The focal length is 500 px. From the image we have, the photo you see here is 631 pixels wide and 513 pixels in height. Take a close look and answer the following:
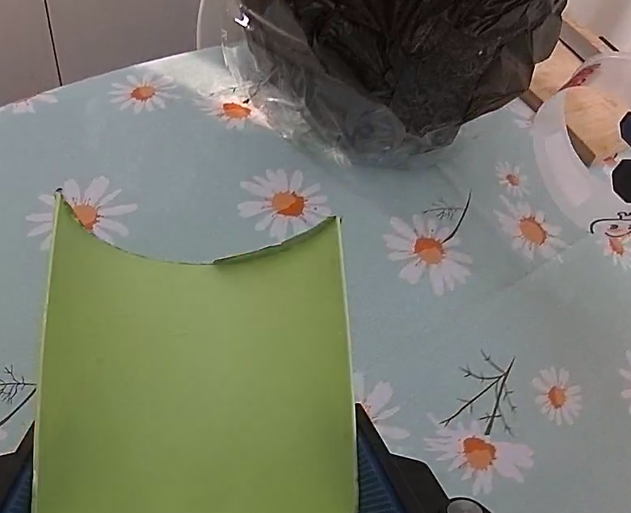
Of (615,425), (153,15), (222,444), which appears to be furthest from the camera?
(153,15)

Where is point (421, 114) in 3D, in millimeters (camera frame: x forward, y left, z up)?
(291, -67, 85)

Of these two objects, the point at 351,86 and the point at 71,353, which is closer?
the point at 71,353

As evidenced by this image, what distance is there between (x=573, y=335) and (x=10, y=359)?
14.02 inches

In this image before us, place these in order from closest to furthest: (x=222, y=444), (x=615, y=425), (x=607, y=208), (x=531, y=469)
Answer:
(x=222, y=444)
(x=607, y=208)
(x=531, y=469)
(x=615, y=425)

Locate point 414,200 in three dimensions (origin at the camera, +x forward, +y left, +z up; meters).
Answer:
(0.350, -0.072, 0.040)

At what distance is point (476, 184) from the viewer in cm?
37.8

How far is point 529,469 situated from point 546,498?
2.2cm

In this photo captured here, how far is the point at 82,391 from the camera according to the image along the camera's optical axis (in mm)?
92

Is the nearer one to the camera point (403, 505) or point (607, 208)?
point (403, 505)

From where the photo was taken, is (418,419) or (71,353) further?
(418,419)

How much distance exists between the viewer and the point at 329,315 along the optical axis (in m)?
0.121

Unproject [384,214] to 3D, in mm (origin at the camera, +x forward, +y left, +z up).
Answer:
(335, -48, 28)

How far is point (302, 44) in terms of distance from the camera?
0.269 metres

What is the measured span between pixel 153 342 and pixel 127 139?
10.27 inches

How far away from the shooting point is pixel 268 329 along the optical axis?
4.68 inches

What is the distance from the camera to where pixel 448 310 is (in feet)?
0.991

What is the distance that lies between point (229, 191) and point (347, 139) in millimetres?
84

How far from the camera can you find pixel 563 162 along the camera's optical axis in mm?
232

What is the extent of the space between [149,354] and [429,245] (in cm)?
25.3

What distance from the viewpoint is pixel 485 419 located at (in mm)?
265

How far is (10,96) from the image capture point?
1.165 m

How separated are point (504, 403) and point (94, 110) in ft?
1.146
